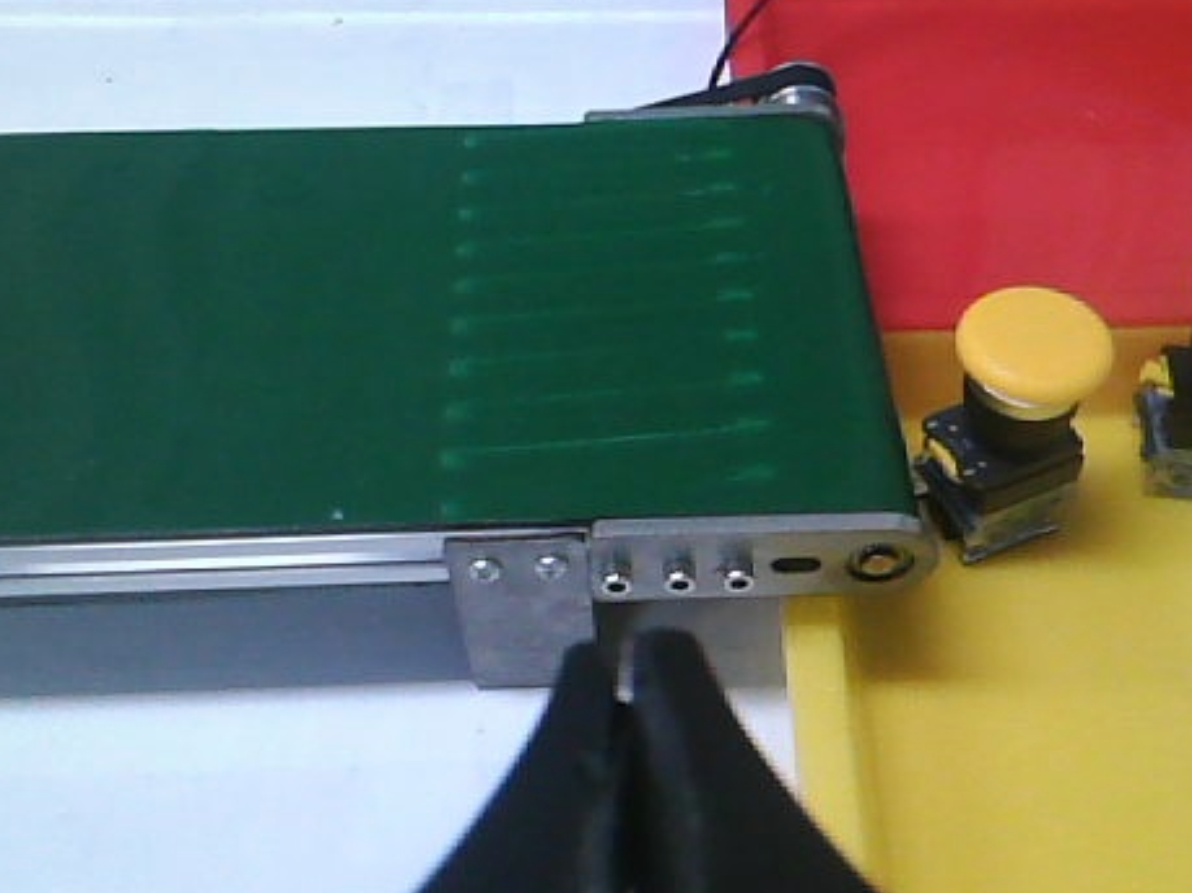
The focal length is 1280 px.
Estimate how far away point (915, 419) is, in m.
0.40
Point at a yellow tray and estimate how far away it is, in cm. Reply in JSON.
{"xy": [1143, 754], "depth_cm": 32.5}
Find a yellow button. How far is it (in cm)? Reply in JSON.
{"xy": [1034, 346], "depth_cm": 31.5}
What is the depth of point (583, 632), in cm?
32.0
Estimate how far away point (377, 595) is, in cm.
36.2
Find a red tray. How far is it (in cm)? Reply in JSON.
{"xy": [1105, 81], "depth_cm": 51.0}
